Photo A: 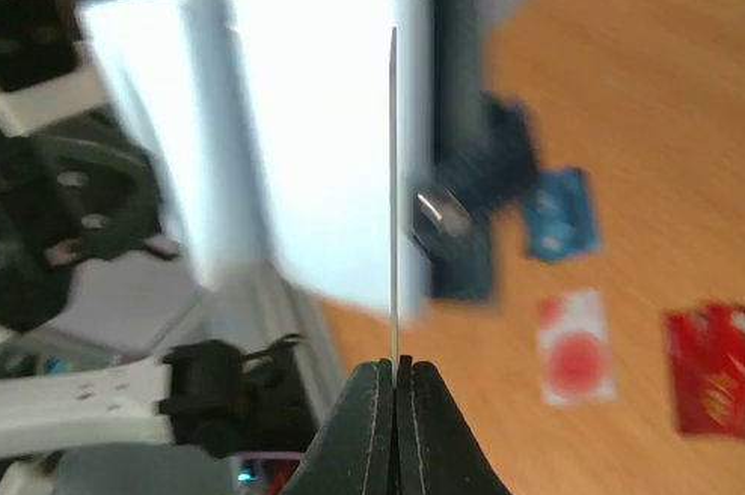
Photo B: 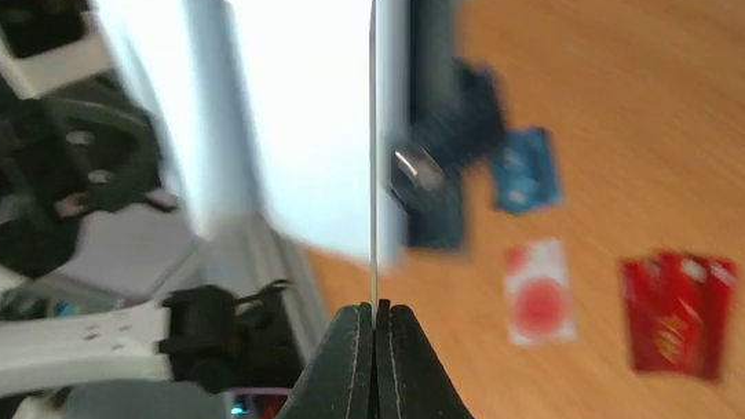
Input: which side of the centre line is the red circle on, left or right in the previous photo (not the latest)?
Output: right
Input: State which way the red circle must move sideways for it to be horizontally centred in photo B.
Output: left
